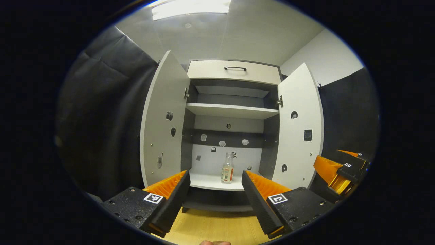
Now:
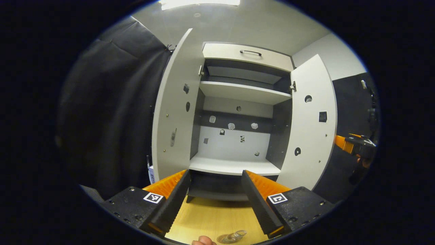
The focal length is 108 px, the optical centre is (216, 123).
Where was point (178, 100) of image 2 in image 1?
[162, 128]
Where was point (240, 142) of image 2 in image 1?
[231, 158]
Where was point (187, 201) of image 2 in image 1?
[183, 211]
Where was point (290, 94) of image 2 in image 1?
[277, 110]
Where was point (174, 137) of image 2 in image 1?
[161, 160]
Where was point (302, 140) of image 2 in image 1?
[289, 158]
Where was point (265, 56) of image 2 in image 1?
[250, 70]
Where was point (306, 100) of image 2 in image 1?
[292, 117]
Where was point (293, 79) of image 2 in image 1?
[280, 93]
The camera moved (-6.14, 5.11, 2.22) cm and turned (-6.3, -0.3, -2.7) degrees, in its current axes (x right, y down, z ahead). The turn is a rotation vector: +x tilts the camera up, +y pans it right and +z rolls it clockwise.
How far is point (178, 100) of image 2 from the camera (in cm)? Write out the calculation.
Match in image 1: (162, 128)
Lens distortion: too large to triangulate
Estimated depth ~ 29.0 cm
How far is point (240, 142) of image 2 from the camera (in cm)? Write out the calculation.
Match in image 1: (231, 158)
Lens distortion: too large to triangulate
Estimated depth ~ 70.2 cm
